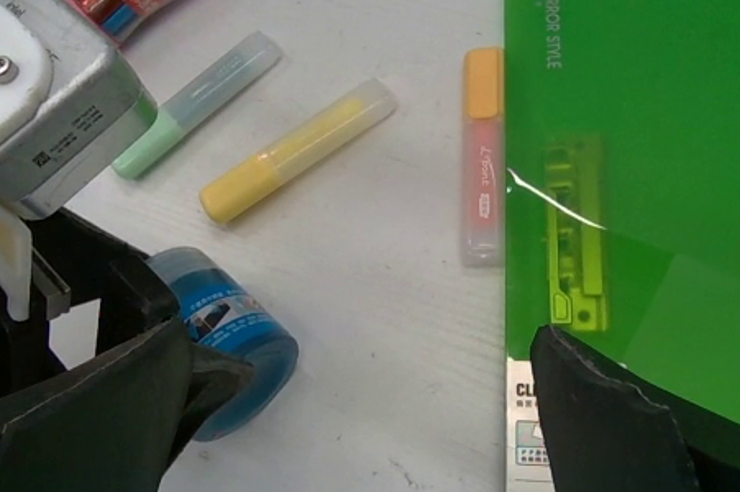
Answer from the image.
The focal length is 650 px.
If you stood where the camera is, facing the same way, which way, right or left, would you turn your head to look straight at the green folder?
a: left
b: right
=> b
Would packing the green folder away shrink the tally of items right of the gripper in the camera's view?
a: no
b: yes
=> b
